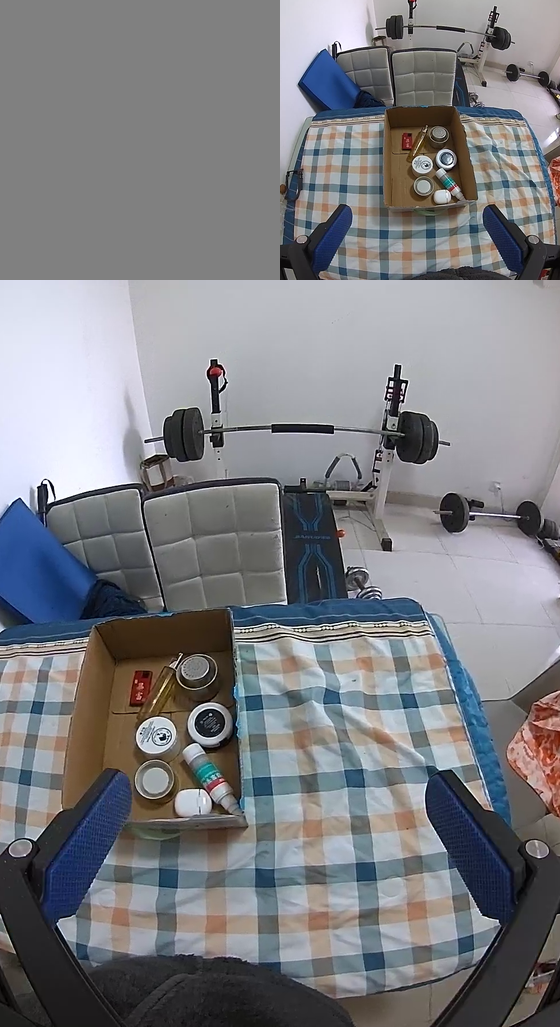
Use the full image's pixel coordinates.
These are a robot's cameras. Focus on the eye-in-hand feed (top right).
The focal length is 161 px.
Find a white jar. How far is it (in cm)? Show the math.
Pixel: (422, 165)
Opposite edges: (412, 166), (432, 163)
Apparent size = √((432 - 412)² + (166 - 163)²) = 20 px
Real size ≈ 7.2 cm
Distance from the camera = focal length · real size / apparent size = 161 · 7.2 / 20 = 58.0 cm
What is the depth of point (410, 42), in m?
1.89
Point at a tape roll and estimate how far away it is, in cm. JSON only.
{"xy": [439, 137], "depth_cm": 57.4}
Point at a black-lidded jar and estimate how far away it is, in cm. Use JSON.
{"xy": [446, 159], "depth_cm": 56.7}
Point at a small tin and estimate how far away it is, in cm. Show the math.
Pixel: (423, 186)
Opposite edges: (413, 186), (434, 186)
Apparent size = 434 - 413 = 21 px
Real size ≈ 6.9 cm
Distance from the camera = focal length · real size / apparent size = 161 · 6.9 / 21 = 52.9 cm
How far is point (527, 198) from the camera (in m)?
0.55
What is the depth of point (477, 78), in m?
2.28
